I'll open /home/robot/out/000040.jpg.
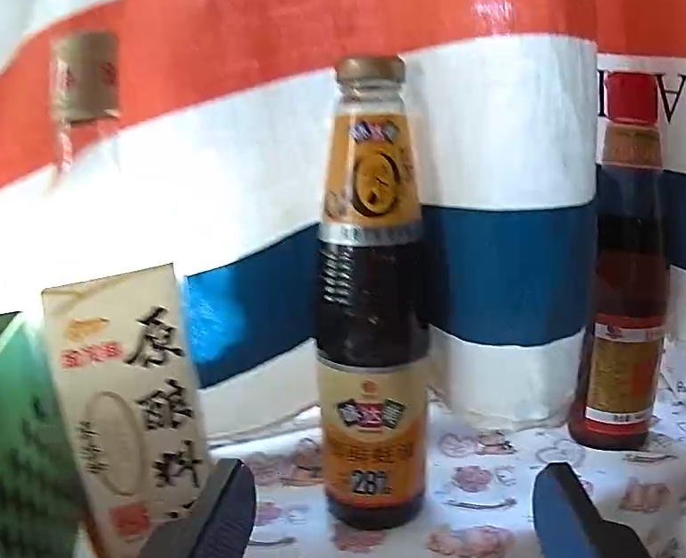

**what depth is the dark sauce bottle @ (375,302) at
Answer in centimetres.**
25.7 cm

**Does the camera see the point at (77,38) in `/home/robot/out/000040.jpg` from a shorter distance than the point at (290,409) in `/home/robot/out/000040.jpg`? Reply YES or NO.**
YES

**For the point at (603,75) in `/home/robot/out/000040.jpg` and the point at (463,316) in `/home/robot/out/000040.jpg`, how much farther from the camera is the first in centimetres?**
5.4 cm

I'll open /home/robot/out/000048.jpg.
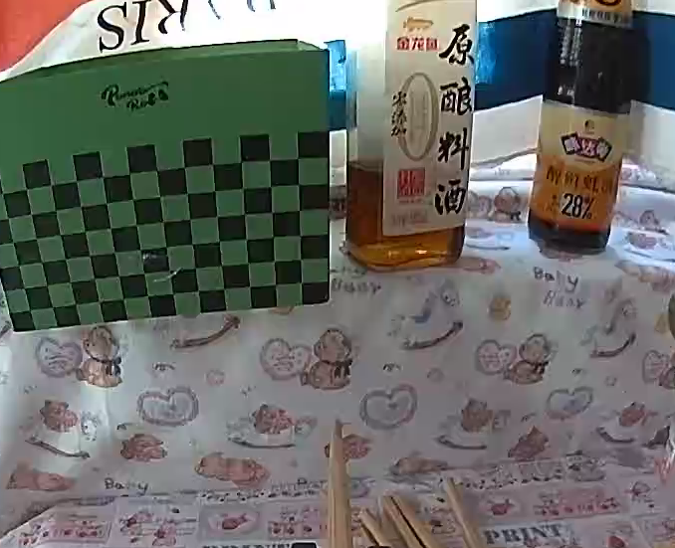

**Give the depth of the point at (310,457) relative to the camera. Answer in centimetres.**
38.4 cm

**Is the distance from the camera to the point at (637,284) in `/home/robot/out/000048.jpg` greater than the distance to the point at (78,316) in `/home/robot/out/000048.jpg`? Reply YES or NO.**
YES

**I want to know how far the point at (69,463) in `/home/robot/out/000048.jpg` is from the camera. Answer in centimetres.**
35.5 cm

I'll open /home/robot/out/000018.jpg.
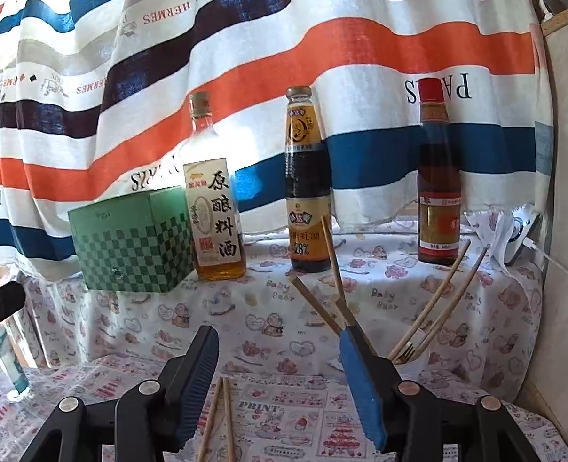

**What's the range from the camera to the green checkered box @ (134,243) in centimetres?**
34.7 cm

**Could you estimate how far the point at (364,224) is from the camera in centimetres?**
32.6 cm

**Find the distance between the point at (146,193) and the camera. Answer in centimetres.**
33.9 cm

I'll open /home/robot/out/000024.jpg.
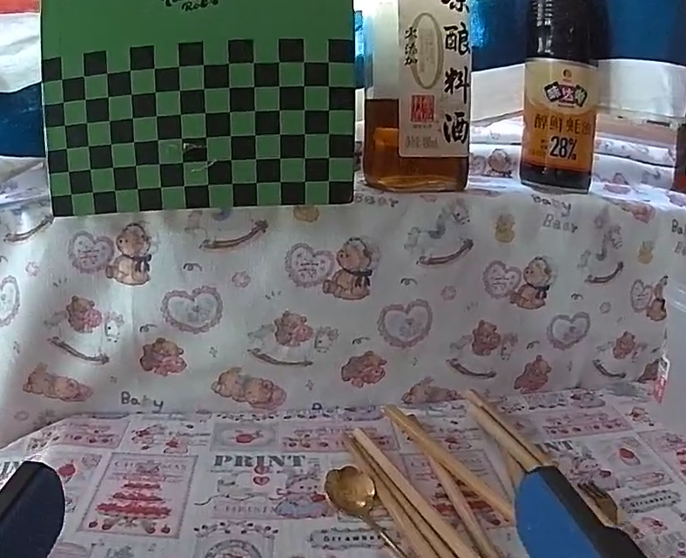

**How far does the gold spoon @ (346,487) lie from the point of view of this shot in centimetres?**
26.5 cm

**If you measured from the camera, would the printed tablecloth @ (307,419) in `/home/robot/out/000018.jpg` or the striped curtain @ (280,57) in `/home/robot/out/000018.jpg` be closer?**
The printed tablecloth

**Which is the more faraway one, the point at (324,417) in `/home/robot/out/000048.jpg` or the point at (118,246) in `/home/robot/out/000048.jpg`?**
The point at (324,417) in `/home/robot/out/000048.jpg`

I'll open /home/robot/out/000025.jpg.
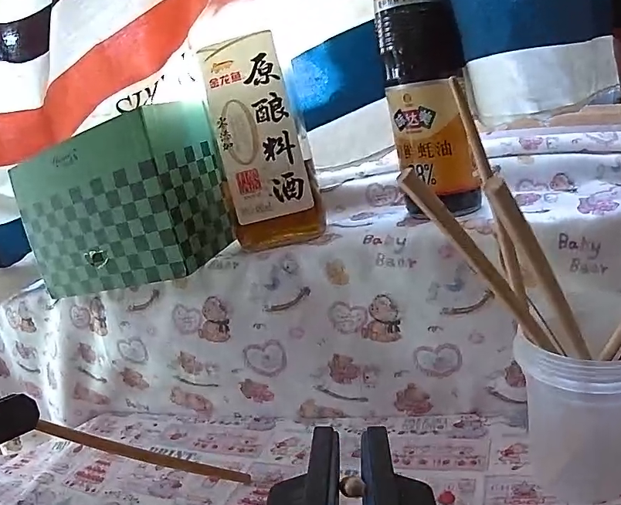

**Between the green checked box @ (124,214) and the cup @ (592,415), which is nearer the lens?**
The cup

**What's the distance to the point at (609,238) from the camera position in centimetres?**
26.8 cm

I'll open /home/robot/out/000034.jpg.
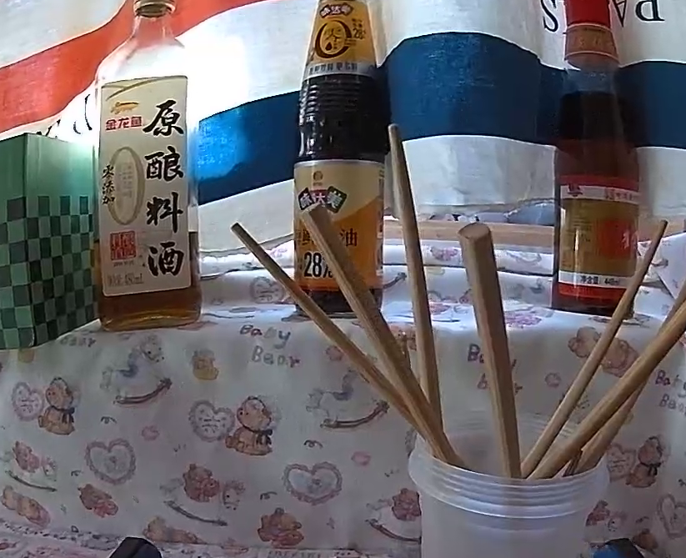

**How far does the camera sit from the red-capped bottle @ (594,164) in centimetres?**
32.1 cm

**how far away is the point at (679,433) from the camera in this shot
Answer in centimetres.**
27.7 cm

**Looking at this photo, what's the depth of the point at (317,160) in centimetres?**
31.9 cm

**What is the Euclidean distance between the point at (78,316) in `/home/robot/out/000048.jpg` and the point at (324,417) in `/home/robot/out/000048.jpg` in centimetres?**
15.8 cm

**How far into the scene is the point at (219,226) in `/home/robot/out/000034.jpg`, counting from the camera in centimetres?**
37.6 cm

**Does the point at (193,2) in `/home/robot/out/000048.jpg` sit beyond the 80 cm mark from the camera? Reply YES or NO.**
NO

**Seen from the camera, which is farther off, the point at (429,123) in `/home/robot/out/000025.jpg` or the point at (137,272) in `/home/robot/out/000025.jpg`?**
The point at (137,272) in `/home/robot/out/000025.jpg`

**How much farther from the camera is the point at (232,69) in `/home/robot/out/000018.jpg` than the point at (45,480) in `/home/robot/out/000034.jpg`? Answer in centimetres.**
5.7 cm

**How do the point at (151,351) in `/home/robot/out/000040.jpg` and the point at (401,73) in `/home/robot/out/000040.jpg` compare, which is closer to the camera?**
The point at (151,351) in `/home/robot/out/000040.jpg`

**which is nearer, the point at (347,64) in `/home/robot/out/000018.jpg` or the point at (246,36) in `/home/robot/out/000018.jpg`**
The point at (347,64) in `/home/robot/out/000018.jpg`

